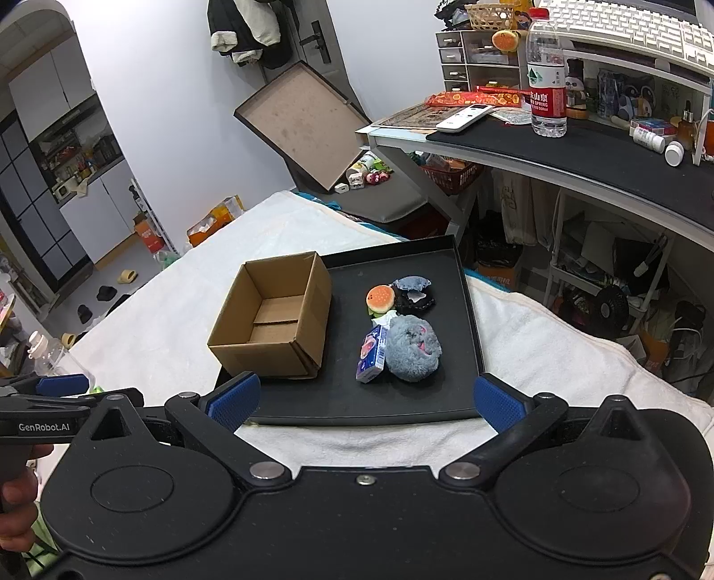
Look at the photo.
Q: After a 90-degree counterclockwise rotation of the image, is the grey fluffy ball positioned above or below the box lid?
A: Above.
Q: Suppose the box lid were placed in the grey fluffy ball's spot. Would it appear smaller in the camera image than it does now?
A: No.
